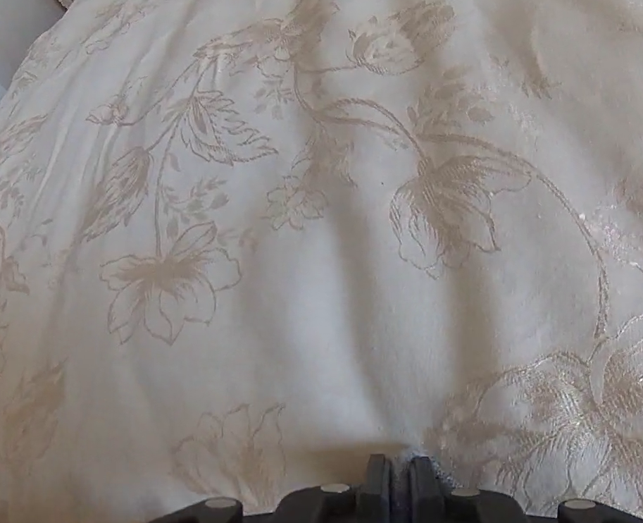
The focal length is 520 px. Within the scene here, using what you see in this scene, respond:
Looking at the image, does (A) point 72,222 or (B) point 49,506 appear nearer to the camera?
(B) point 49,506

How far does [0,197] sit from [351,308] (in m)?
0.333

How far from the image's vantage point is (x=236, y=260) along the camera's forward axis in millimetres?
226

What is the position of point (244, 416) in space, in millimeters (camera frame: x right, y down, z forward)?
(-30, 57, 187)

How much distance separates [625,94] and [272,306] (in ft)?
0.568

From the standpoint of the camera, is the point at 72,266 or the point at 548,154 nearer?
the point at 548,154

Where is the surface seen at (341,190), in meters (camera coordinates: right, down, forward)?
(0.008, -0.030, 0.220)

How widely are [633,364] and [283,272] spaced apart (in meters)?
0.136

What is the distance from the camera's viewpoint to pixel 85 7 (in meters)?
0.567

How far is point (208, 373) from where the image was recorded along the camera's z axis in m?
0.202

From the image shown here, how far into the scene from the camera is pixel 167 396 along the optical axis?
0.673 ft

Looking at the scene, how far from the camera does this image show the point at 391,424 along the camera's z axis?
162mm

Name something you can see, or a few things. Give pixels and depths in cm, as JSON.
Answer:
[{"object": "bedspread", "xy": [388, 192], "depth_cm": 21.0}]

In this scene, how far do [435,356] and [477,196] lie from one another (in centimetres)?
6.5

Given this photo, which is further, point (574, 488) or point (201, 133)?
point (201, 133)

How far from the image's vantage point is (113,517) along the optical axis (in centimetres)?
18.8

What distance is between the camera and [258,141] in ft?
0.856

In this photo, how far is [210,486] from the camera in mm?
178
